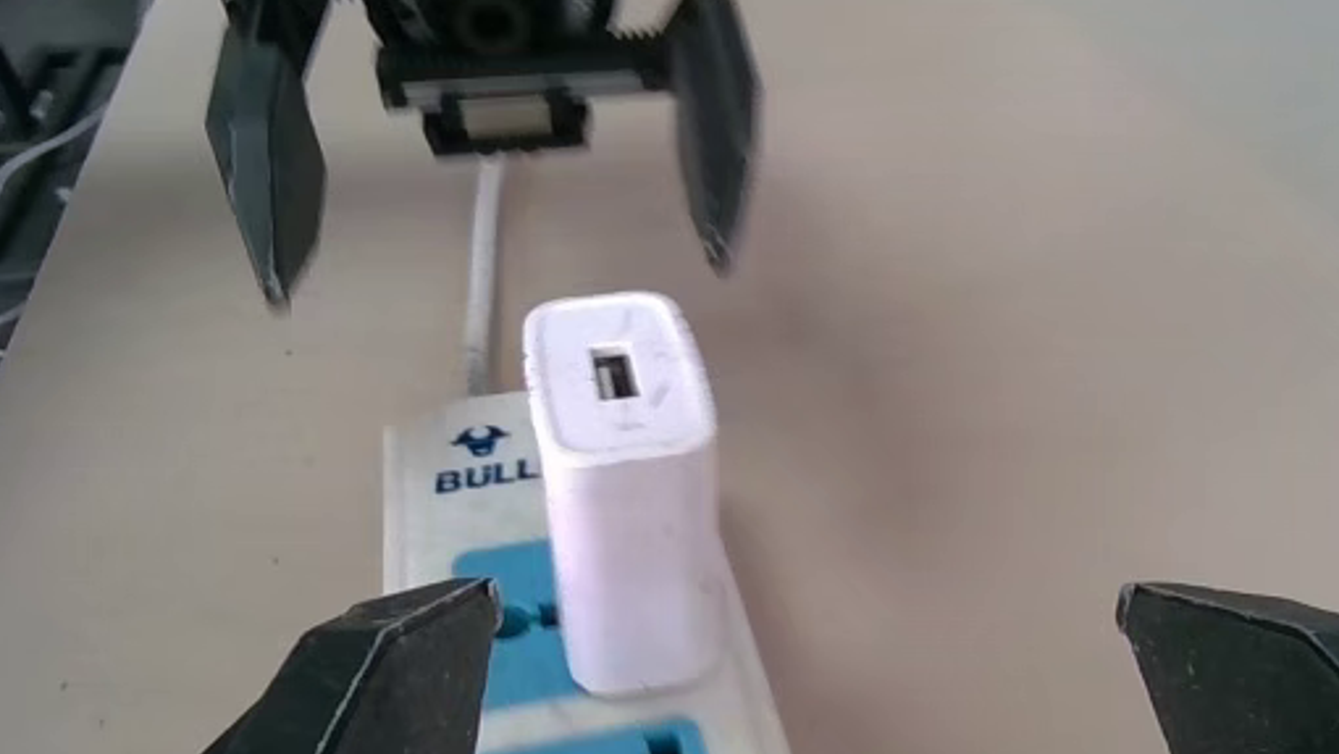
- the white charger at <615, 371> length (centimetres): 6.6
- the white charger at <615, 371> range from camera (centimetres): 16.2
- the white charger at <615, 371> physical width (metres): 0.025
